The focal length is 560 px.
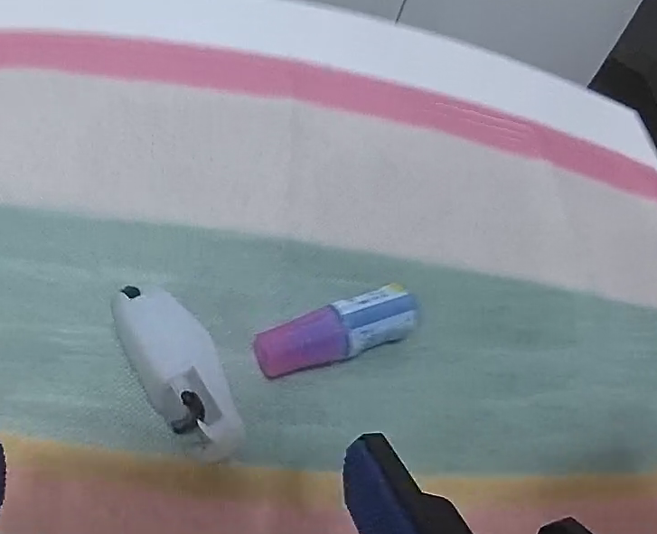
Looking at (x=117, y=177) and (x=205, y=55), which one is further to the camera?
(x=205, y=55)

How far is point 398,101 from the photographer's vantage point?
0.277m

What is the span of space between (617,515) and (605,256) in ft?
0.427

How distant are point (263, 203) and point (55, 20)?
6.12 inches

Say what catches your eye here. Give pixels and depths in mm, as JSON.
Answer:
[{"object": "little bottle", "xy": [335, 331], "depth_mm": 177}, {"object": "striped cloth", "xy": [86, 137], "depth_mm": 208}]

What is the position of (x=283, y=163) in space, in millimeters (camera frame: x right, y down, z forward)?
(-18, -43, 230)

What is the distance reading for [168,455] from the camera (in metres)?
0.155

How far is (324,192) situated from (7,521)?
170mm

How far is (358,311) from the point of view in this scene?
18.1 cm

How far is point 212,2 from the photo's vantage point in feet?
0.931

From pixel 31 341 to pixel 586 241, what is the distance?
0.852ft

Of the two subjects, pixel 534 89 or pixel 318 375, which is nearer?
pixel 318 375

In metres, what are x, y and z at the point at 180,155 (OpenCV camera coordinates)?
(-0.059, -0.046, 0.216)

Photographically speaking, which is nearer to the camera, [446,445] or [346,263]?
[446,445]

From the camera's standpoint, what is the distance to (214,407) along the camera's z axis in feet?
0.441

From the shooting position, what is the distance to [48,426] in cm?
14.7

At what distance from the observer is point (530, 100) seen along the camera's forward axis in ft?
1.061

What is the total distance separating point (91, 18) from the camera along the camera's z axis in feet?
0.822
